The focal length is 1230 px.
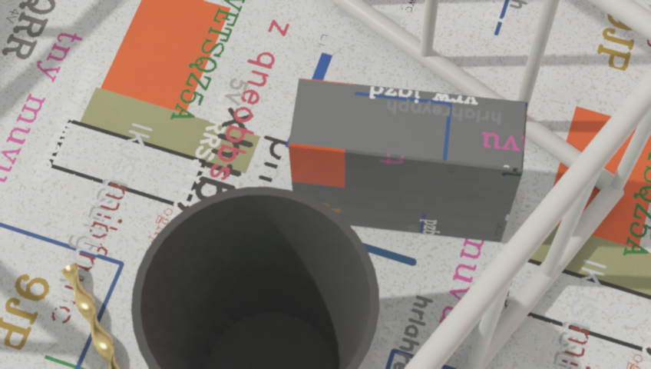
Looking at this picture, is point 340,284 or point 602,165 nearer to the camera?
point 602,165

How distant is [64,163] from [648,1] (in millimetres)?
268

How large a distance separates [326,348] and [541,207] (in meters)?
0.136

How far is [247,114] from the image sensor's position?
52.9cm

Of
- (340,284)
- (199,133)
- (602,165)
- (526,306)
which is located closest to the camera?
(602,165)

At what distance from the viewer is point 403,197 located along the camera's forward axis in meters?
0.475

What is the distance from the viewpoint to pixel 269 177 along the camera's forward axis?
1.697ft

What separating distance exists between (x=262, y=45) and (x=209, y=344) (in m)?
0.141

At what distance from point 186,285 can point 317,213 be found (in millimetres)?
59

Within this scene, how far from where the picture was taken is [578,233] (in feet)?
1.623

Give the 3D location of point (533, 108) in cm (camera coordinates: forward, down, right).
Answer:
(52.9, -3.3, 8.9)

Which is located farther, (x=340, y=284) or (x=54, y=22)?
(x=54, y=22)

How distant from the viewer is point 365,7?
54.0 centimetres

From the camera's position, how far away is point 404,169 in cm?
45.1

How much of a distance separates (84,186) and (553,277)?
0.648 feet

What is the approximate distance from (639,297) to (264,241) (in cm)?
15.9

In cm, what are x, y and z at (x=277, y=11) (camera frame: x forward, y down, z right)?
(55.1, -7.8, -2.2)

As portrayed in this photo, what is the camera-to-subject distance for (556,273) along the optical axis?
48.9 centimetres

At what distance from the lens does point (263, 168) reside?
0.519 metres

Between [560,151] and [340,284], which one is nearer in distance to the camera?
[340,284]

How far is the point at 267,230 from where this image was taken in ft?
1.420

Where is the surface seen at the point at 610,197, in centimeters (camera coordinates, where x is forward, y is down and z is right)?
(50.1, 0.5, 11.6)

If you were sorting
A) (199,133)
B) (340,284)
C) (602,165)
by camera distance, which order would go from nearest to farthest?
(602,165)
(340,284)
(199,133)
